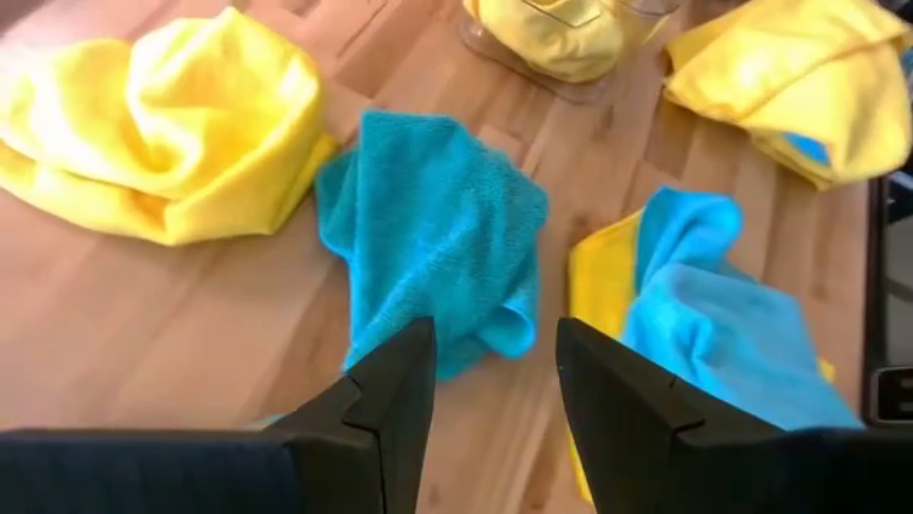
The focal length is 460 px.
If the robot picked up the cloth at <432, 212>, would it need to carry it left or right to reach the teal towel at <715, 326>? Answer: right
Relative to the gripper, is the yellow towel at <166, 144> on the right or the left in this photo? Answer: left
